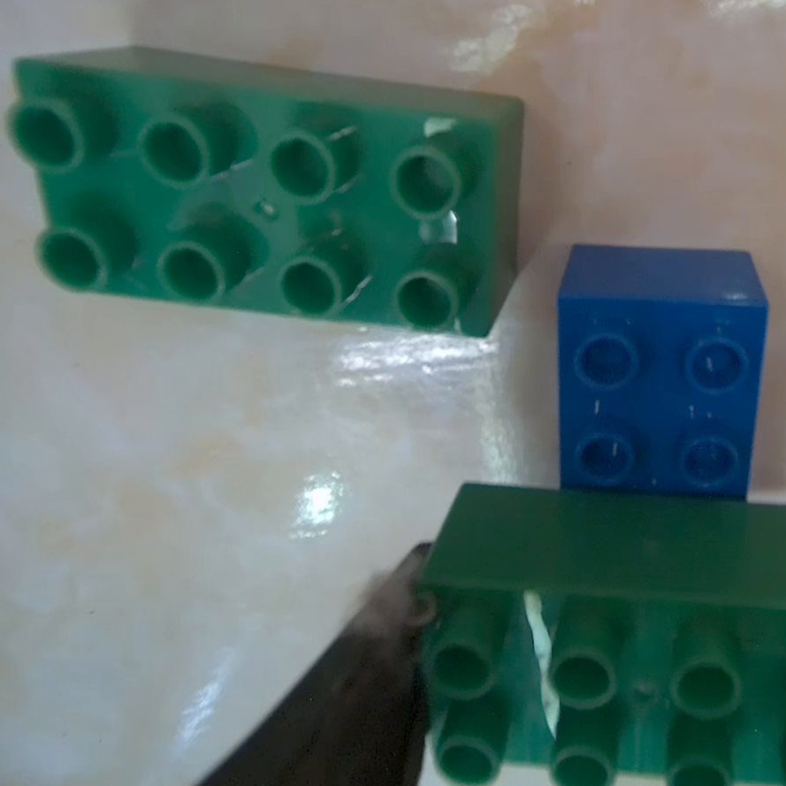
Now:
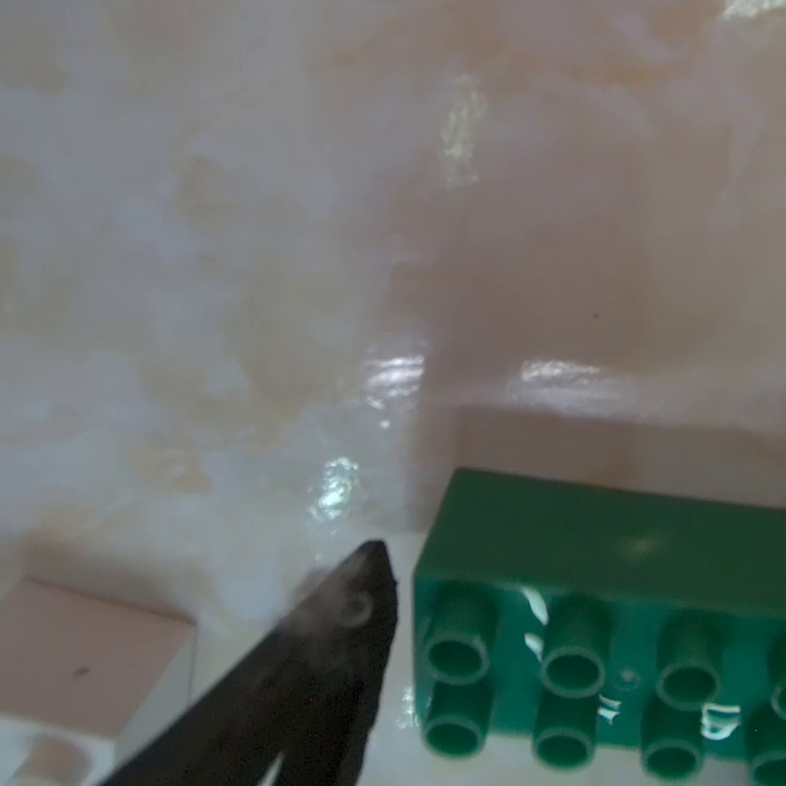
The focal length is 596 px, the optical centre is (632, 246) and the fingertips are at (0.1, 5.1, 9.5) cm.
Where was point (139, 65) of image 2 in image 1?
out of view
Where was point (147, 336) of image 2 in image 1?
out of view
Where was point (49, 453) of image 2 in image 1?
out of view
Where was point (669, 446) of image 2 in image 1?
[351, 18]
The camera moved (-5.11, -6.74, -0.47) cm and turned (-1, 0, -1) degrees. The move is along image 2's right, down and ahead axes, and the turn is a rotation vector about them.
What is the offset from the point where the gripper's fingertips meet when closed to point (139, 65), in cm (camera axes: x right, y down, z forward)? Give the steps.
Same point in image 1: out of view, so can't triangulate
Depth ≈ 7.8 cm
Right of the camera ≈ -6.5 cm
Down from the camera ≈ -2.2 cm
From the fingertips = (right, down, depth) - fingertips = (-6.5, -2.2, 7.8) - (0.1, 5.1, 9.5) = (-6.6, -7.3, -1.7) cm
Would the fingertips close on that exact spot? no
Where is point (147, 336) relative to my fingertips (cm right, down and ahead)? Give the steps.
Same point in image 1: out of view, so can't triangulate
Depth ≈ 9.2 cm
Right of the camera = (x - centre x) × depth / focal length = (147 - 632) × 9.2 / 596 = -7.5 cm
Down from the camera = (y - centre y) × depth / focal length = (336 - 246) × 9.2 / 596 = 1.4 cm
From the fingertips = (right, down, depth) - fingertips = (-7.5, 1.4, 9.2) - (0.1, 5.1, 9.5) = (-7.6, -3.7, -0.3) cm
Would the fingertips close on that exact spot? no
